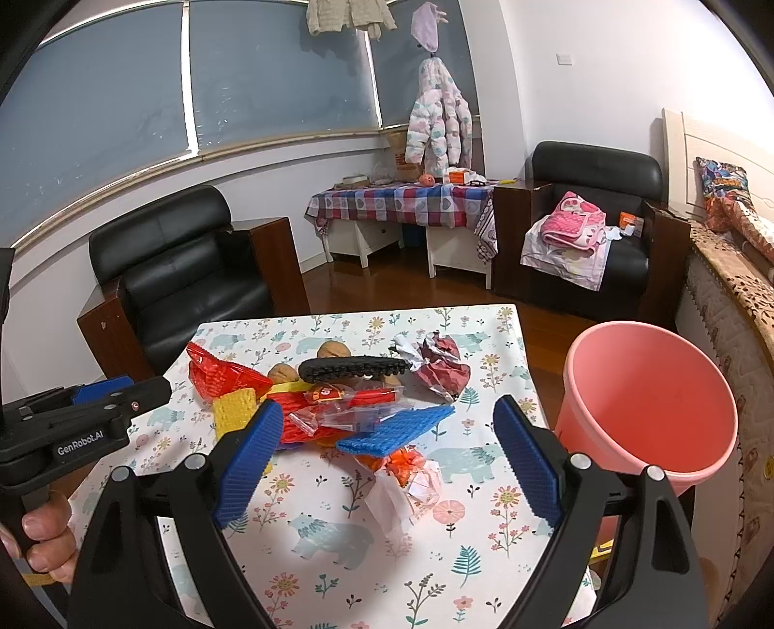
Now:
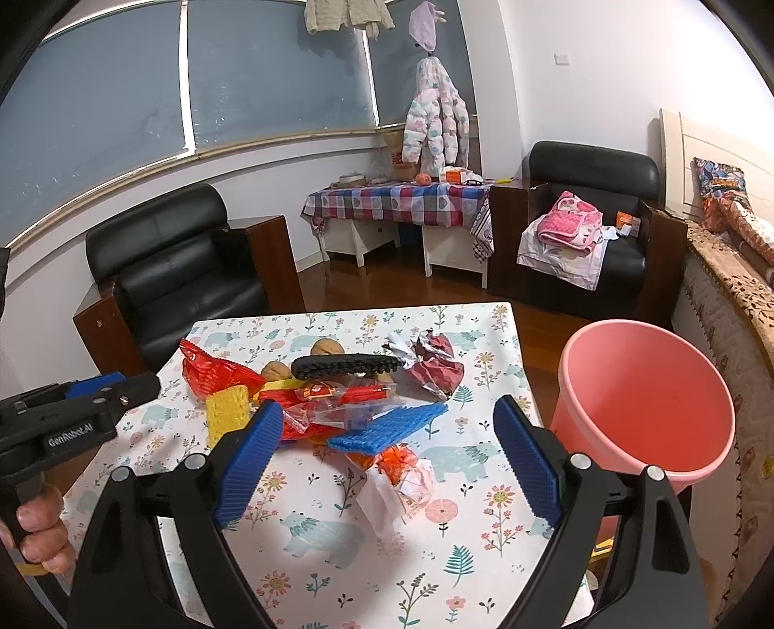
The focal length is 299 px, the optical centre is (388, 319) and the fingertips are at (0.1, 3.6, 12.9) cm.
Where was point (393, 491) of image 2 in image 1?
[402, 493]
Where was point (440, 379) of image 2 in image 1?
[447, 381]
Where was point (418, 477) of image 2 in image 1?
[426, 479]
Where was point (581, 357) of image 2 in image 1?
[586, 358]
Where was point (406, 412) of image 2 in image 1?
[414, 415]
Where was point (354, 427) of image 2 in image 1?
[363, 430]
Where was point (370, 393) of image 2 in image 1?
[379, 396]
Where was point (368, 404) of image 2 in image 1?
[377, 407]
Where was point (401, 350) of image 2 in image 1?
[407, 352]
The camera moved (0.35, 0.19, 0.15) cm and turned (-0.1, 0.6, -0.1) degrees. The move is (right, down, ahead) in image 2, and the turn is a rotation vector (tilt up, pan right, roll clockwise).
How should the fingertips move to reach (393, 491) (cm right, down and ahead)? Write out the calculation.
In image 1: (402, 493)
Lens distortion: too large to triangulate
Estimated depth ≈ 16.3 cm
Right of the camera ≈ 0.3 cm
Down from the camera ≈ 10.7 cm
Offset = (right, down, depth) - fingertips = (0.3, 10.7, 16.3) - (0.1, 3.6, 12.9) = (0.2, 7.1, 3.4) cm
Between the fingers? no
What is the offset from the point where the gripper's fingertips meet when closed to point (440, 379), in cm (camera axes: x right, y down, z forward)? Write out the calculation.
In image 1: (447, 381)
Lens distortion: small
Corrected for the turn = (447, 381) rotated by (0.1, -0.6, 0.1) degrees = (444, 380)
Disparity in x = 444 - 440 = 4 px, too small to triangulate
Estimated depth ≈ 27.3 cm
Right of the camera ≈ 4.9 cm
Down from the camera ≈ 5.6 cm
Offset = (right, down, depth) - fingertips = (4.9, 5.6, 27.3) - (0.1, 3.6, 12.9) = (4.8, 2.0, 14.4) cm
Between the fingers? no
